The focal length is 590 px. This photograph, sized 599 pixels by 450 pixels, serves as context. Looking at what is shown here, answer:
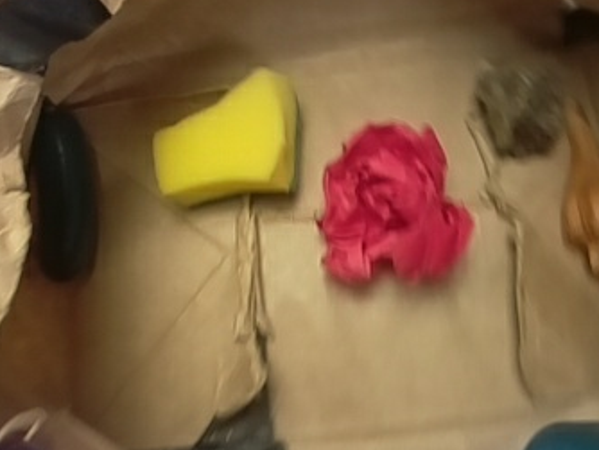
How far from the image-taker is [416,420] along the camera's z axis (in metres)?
0.24

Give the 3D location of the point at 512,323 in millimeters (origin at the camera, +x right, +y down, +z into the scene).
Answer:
(89, 41, 247)

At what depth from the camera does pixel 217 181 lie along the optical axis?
8.96 inches

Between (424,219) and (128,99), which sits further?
(128,99)

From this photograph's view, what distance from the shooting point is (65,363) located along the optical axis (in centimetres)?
24.5

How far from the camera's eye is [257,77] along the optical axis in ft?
0.77

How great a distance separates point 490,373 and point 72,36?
0.20m

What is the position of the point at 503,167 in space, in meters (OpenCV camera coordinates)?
(0.088, -0.025, 0.261)

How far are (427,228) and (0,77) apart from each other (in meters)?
0.15

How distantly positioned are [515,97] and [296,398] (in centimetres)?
15.0

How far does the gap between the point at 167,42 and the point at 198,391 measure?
0.15m

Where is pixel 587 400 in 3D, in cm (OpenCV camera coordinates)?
(11.8, 7.2, 23.8)

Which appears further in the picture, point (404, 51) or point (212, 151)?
point (404, 51)

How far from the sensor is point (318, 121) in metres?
0.27

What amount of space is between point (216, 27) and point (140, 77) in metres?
0.04

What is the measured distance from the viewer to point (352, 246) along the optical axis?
22.7 cm

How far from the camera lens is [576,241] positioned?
0.816ft

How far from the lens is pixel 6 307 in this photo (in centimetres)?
14.6

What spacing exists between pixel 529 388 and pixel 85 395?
0.19 m

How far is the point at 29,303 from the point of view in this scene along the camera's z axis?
0.24m

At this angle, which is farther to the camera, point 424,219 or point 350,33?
point 350,33
